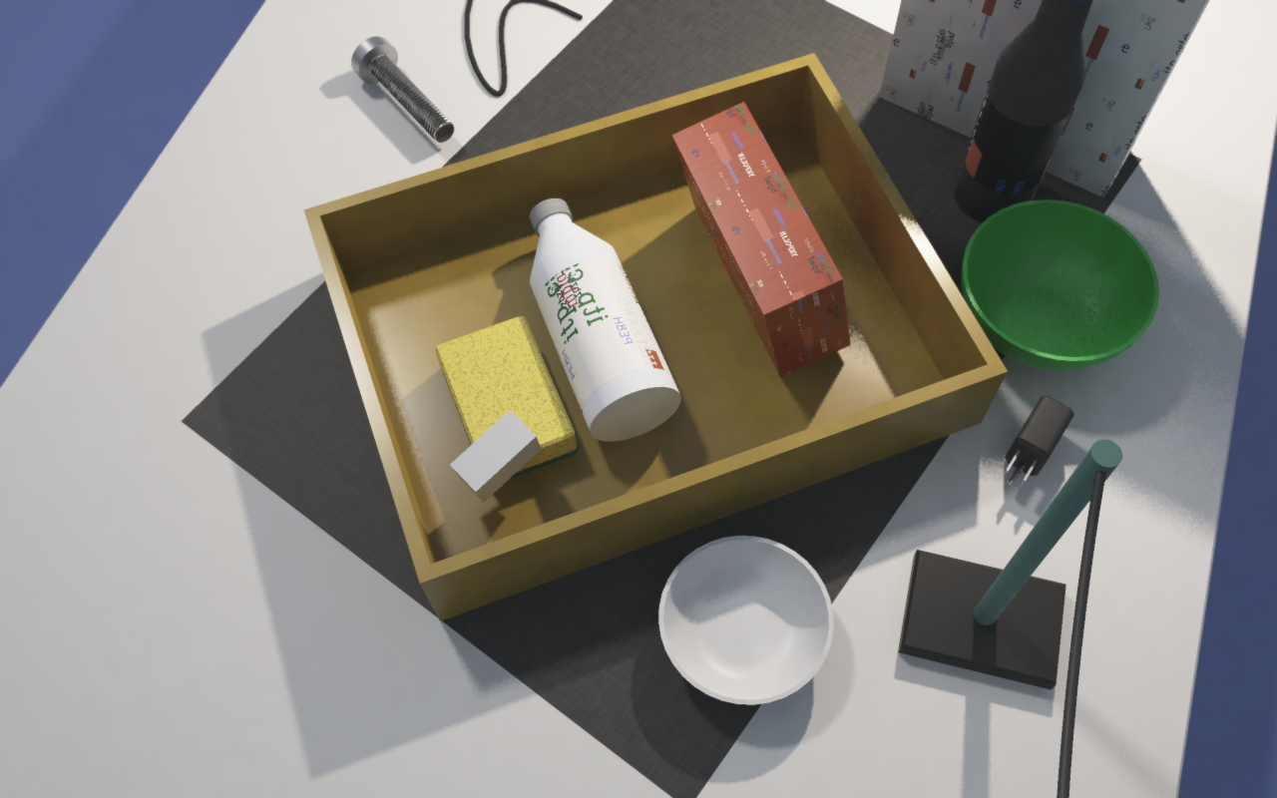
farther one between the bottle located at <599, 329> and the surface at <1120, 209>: the surface at <1120, 209>
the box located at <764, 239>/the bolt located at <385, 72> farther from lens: the bolt
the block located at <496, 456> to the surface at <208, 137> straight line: 42.2cm
